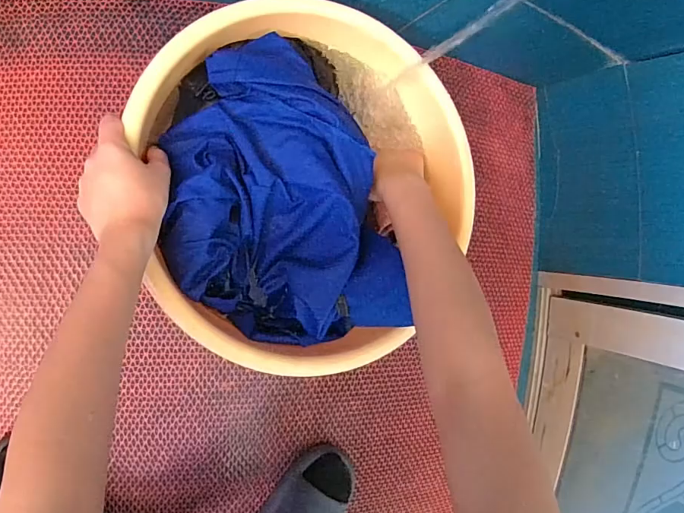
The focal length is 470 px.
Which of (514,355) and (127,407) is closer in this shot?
(127,407)

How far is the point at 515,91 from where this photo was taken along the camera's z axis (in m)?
0.695

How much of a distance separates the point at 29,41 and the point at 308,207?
0.365m

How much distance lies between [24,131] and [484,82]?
0.634 meters

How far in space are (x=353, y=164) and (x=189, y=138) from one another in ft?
0.488

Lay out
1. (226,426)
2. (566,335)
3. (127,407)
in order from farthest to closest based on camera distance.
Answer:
(566,335), (226,426), (127,407)

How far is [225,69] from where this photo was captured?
39.8 centimetres

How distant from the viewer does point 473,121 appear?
675mm

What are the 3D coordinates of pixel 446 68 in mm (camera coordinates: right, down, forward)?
(166, -276, 644)

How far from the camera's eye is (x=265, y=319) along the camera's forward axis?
17.64 inches

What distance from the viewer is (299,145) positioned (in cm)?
41.0

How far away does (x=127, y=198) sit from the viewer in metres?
0.319

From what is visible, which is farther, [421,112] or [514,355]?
[514,355]

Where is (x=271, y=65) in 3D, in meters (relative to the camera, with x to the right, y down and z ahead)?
(-0.059, -0.181, 0.413)

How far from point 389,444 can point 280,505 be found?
186 millimetres

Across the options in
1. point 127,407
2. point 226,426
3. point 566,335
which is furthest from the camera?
point 566,335

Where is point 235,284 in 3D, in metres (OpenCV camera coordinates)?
(-0.100, 0.026, 0.433)

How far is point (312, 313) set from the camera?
0.426 m

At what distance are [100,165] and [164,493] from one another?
40.8 cm

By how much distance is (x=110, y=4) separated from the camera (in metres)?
0.422

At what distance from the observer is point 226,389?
0.524 m

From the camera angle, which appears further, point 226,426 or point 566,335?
point 566,335

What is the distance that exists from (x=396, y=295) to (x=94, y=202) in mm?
288
